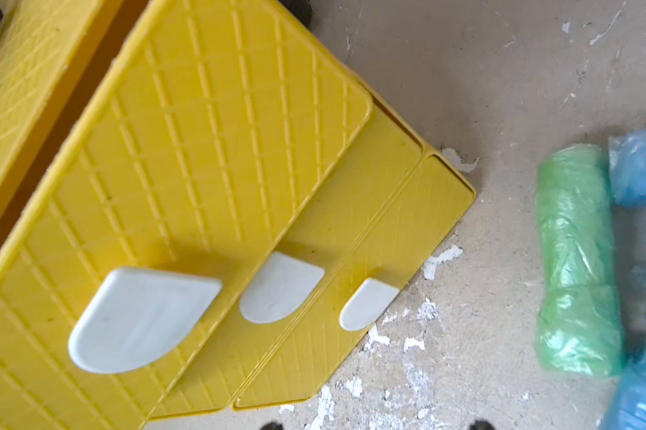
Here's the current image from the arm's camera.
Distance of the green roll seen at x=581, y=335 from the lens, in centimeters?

~19.2 centimeters

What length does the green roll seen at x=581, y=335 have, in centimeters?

~10.5 centimeters

